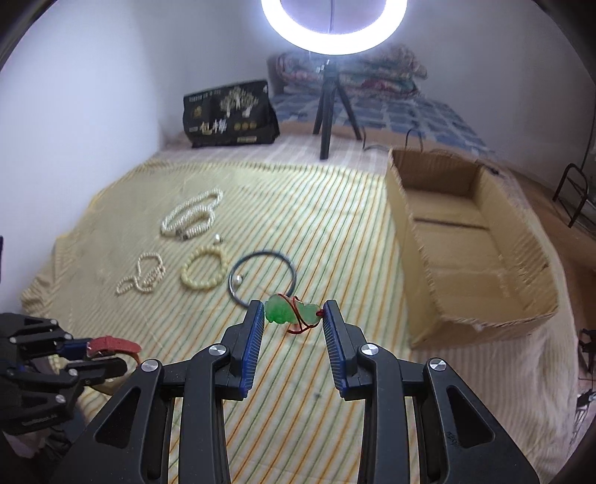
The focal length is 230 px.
Distance, the spot at <382, 328> to the green jade pendant at <291, 312>?
[A] 10.7 cm [B] 5.2 cm
[A] 10.7 cm
In three-dimensional space, how far apart are the spot at <159, 139> and the spot at <299, 83>?
[A] 78.5 cm [B] 157.2 cm [C] 39.2 cm
[A] 78.5 cm
Roughly how far is the spot at <272, 338> from the spot at <261, 326> in the actual scene?
[A] 3.6 cm [B] 2.3 cm [C] 5.8 cm [D] 9.2 cm
[D] 9.2 cm
